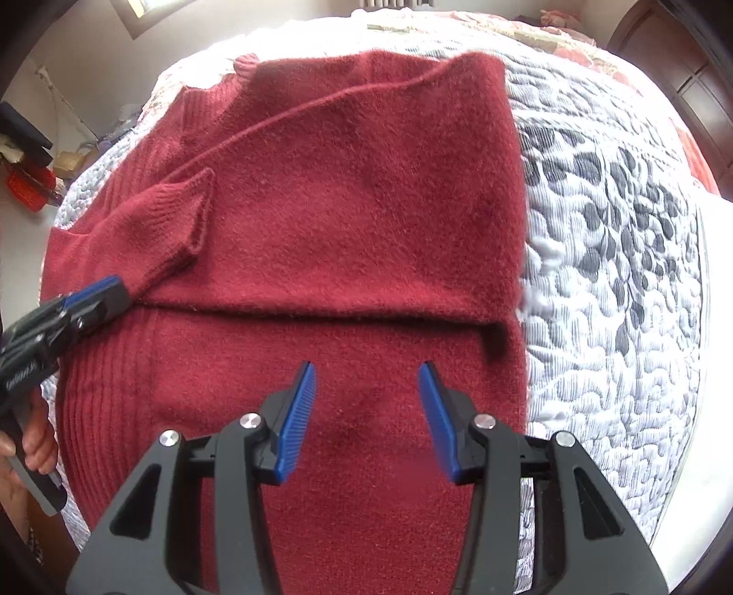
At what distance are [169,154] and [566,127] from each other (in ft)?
1.158

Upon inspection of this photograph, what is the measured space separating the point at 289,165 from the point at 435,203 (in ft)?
0.330

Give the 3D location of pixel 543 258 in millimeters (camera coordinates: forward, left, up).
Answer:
(148, -108, 26)

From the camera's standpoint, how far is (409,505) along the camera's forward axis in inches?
5.40

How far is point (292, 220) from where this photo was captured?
0.548 feet

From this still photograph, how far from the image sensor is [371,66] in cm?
15.2

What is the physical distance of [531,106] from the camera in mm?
146

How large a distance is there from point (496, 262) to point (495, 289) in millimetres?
14

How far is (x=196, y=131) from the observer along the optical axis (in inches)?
7.62

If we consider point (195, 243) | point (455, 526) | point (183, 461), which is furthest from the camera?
point (195, 243)

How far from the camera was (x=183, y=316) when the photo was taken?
18.6 cm

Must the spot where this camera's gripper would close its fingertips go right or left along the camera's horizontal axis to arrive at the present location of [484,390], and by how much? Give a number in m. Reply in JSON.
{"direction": "right", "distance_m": 0.064}

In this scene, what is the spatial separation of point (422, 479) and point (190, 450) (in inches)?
5.12

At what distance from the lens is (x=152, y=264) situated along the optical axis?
17.8cm

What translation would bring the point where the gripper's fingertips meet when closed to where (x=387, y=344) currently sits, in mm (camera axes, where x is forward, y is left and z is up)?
(24, -10, 13)

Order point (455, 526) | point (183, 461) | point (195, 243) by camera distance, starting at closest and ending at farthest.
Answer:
point (183, 461) < point (455, 526) < point (195, 243)

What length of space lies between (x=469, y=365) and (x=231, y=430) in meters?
0.123

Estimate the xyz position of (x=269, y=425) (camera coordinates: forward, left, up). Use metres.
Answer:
(0.078, 0.031, -0.039)

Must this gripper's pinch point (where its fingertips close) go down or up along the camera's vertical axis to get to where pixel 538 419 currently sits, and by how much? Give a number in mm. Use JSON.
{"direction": "down", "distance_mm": 35}

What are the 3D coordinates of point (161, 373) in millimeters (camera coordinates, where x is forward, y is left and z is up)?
(180, 170, -60)

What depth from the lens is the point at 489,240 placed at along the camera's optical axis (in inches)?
5.25

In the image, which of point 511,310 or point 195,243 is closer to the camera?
point 511,310

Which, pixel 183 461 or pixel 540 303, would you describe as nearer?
pixel 183 461

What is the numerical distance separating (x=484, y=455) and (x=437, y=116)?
175 mm

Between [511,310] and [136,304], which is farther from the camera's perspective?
[136,304]

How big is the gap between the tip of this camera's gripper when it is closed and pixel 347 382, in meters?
0.029

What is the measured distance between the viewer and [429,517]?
133 mm
